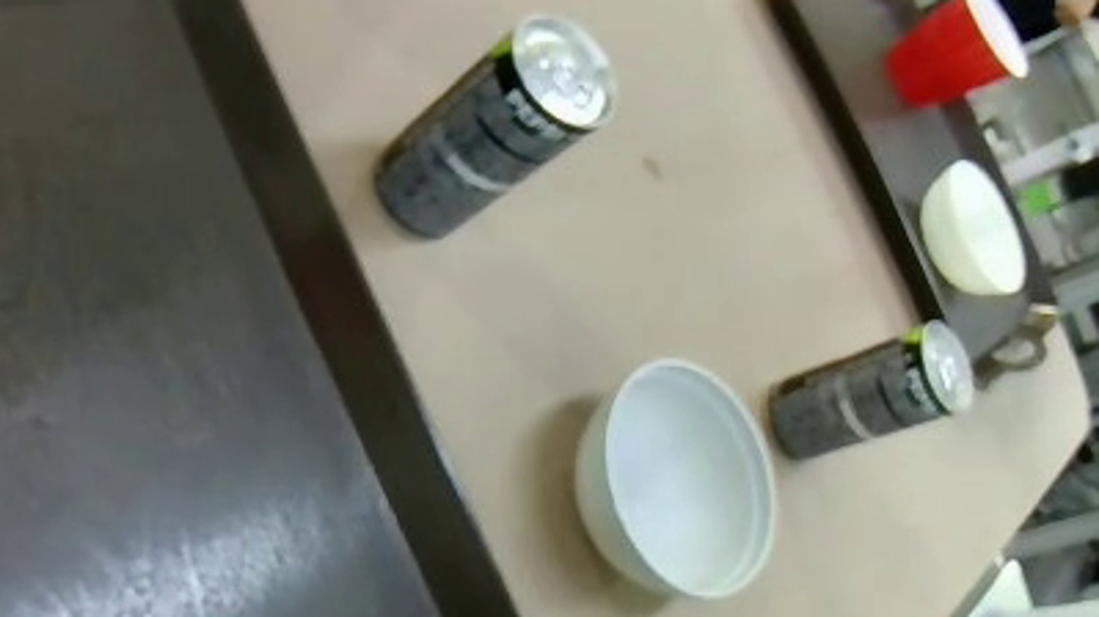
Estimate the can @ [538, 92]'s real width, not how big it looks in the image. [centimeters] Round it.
about 5 cm
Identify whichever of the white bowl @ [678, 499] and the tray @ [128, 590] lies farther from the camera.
the white bowl
